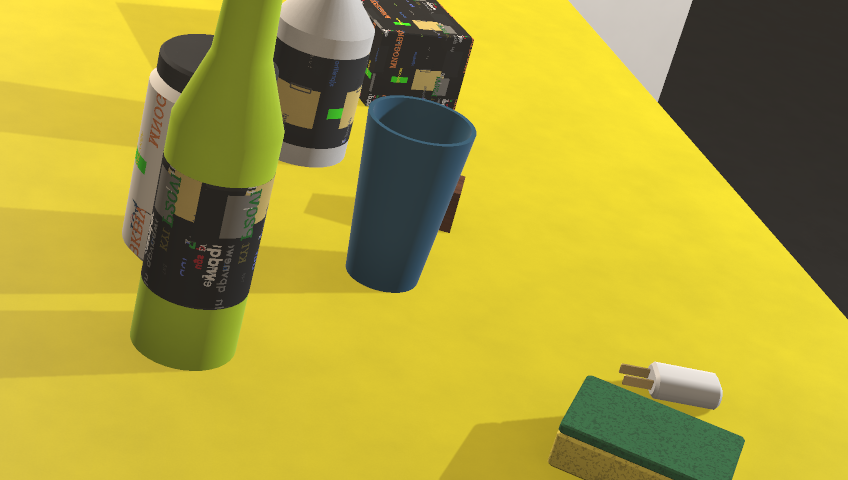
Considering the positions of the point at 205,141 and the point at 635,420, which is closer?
the point at 205,141

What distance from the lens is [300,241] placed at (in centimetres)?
102.1

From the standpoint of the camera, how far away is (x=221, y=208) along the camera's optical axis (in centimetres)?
81.6

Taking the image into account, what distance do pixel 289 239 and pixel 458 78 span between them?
294mm

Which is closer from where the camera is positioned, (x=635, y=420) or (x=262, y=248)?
(x=635, y=420)

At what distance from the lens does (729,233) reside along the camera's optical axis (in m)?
1.197

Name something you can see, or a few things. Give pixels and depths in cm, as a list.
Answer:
- sponge (639, 439): 85.9 cm
- cup (404, 188): 94.9 cm

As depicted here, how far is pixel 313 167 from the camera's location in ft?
3.679

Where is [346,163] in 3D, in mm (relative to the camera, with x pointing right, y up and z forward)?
(-56, 55, 1140)

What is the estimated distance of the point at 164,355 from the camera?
2.815ft

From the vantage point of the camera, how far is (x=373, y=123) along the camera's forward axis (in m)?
0.945

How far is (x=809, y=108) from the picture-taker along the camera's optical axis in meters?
3.498

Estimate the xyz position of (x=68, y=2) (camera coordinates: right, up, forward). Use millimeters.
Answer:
(-288, 193, 1277)

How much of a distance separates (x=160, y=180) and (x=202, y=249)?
1.68 inches

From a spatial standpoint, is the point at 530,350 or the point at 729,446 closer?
the point at 729,446

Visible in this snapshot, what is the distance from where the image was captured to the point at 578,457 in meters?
0.857

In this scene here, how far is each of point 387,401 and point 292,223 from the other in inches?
7.79

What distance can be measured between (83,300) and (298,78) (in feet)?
0.862
